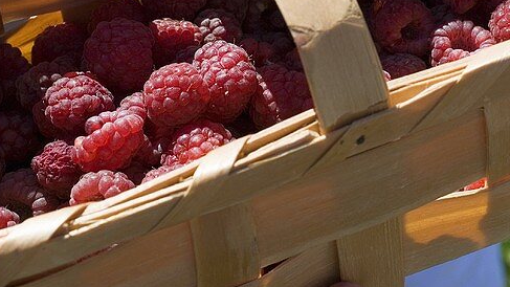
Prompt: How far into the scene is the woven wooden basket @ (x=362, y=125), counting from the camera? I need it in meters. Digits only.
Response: 0.477

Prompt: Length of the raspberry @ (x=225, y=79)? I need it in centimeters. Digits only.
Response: 2.3

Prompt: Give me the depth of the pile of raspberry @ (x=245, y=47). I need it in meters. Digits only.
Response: 0.548

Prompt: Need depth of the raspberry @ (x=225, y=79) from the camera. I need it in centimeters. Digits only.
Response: 52.0

